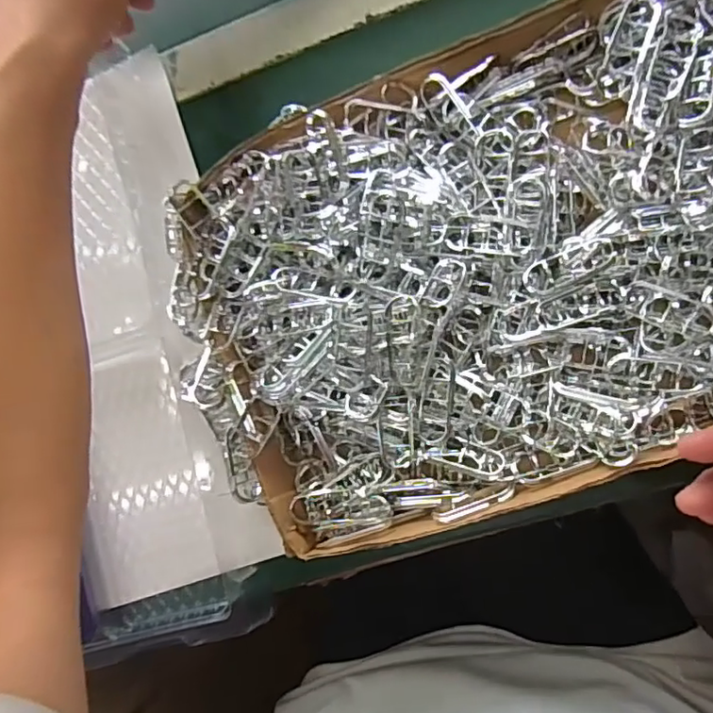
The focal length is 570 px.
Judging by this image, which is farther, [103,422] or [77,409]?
[103,422]

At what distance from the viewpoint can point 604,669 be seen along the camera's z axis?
388 millimetres

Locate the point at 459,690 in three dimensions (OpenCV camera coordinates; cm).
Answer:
(7.9, 25.3, 40.0)

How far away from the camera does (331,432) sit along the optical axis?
0.363 metres

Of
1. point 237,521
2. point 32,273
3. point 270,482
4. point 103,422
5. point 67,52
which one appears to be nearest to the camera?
point 32,273

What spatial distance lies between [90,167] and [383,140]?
0.740 feet

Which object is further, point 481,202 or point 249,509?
point 249,509

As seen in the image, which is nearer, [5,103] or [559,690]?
[5,103]

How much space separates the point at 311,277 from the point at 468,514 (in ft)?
0.553

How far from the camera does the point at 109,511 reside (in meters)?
0.430

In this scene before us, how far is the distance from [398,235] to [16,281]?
7.51 inches

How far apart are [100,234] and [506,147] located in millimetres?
288

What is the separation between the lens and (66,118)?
1.043 feet

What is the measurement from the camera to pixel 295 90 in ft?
1.426

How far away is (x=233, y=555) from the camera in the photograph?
389 mm

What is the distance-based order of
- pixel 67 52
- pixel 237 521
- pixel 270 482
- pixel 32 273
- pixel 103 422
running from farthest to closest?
pixel 103 422 → pixel 237 521 → pixel 270 482 → pixel 67 52 → pixel 32 273

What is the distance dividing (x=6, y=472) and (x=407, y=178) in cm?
25.6

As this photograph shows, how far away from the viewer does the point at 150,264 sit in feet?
1.325

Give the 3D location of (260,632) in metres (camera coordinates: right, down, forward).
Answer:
(-0.103, 0.313, 0.627)

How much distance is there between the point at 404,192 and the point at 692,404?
210 millimetres

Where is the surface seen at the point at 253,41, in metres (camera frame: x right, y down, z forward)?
(-0.069, -0.219, 0.437)

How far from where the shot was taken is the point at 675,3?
336 mm

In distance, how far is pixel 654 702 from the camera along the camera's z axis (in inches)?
14.25
